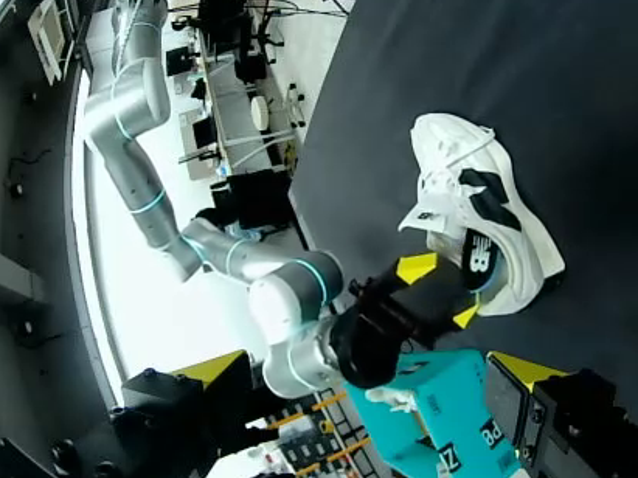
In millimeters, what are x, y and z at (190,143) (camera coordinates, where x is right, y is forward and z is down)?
(-1556, 3573, -1107)

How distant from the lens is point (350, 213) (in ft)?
2.700

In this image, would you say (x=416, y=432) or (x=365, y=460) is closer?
(x=416, y=432)

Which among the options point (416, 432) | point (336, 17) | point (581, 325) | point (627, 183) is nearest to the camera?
point (627, 183)

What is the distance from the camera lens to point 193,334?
3.136 metres

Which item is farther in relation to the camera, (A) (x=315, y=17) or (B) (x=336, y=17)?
(A) (x=315, y=17)

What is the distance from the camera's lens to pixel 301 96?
284.0 cm

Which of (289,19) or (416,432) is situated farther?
(289,19)

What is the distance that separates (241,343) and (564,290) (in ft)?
10.694

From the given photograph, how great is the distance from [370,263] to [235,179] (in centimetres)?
188.4

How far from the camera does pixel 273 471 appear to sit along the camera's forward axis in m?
2.714

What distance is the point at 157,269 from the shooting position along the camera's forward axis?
3262 mm

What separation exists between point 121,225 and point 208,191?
113.6cm

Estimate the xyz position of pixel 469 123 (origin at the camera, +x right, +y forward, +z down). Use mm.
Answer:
(192, 375, -152)

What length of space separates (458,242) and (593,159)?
18.2 cm

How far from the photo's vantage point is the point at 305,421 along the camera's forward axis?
270.8 cm

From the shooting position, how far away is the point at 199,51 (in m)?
3.643

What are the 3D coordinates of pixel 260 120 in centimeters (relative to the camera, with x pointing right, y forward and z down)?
(-56.0, 282.0, -106.8)

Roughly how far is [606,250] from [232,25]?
3.666m

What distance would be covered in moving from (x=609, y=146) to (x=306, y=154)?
33.60 inches

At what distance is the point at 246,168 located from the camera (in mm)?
3736

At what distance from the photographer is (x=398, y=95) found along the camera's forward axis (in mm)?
512

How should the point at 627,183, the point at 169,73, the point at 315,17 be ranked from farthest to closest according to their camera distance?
the point at 169,73, the point at 315,17, the point at 627,183
